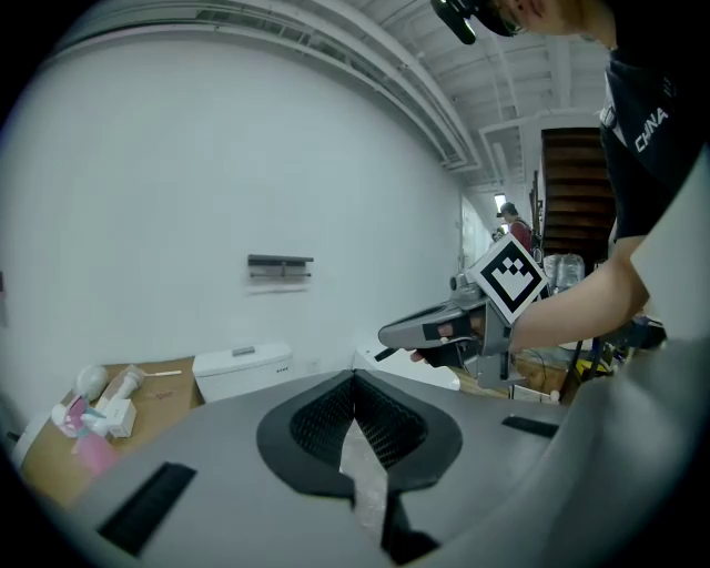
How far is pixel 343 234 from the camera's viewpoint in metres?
1.008

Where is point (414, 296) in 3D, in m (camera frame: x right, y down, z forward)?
(0.602, 0.106, 1.623)

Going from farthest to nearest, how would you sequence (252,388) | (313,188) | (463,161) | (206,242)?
1. (463,161)
2. (313,188)
3. (206,242)
4. (252,388)

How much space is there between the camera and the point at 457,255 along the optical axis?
2418mm

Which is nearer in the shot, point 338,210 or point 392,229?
point 338,210

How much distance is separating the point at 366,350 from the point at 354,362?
13.2 centimetres

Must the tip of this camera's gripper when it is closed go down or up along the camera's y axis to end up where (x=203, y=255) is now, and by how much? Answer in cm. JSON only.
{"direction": "up", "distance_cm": 18.2}

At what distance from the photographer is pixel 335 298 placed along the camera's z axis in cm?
102.2

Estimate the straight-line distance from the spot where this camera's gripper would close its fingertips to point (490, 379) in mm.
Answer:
159

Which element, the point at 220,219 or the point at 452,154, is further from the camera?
the point at 452,154

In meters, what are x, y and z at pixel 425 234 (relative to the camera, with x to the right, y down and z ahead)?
(0.754, -0.548, 1.658)

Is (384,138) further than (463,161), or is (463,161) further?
(463,161)

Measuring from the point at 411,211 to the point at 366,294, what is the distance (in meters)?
0.926

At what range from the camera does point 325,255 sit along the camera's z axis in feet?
3.111

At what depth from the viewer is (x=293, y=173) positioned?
2.494 feet

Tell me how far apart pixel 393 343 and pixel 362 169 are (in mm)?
1235

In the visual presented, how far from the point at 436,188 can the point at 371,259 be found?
1513 mm

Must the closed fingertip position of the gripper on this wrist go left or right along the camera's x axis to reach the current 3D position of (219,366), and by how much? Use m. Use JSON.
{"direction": "left", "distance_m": 0.458}

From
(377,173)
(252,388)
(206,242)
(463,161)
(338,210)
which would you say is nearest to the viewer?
(252,388)

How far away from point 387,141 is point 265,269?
1.448 metres

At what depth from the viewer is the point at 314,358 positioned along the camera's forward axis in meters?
0.967

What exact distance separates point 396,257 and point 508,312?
1.289 meters

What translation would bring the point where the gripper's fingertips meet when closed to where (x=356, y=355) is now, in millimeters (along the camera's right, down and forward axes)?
(8, 411, 962)

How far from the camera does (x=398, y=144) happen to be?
1.277 meters

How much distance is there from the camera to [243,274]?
0.683 meters

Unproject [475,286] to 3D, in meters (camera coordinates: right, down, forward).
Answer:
(0.132, 0.001, 0.160)

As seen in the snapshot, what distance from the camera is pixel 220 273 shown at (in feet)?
2.021
